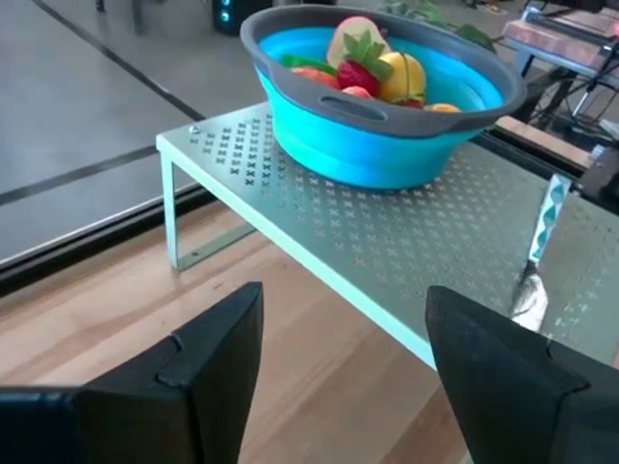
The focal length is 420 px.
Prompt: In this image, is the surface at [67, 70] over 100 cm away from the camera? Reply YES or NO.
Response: YES

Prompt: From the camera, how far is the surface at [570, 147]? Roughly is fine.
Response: 78 cm

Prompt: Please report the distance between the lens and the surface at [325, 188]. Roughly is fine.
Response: 30 cm

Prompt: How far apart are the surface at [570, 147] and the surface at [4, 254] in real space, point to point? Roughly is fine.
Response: 171 cm

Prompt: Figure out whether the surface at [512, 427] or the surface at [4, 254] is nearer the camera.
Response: the surface at [512, 427]

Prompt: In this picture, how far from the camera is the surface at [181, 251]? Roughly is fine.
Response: 44 cm

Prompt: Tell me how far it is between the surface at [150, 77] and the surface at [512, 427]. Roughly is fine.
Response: 298 cm

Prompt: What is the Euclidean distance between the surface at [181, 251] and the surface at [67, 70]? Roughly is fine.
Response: 274 cm

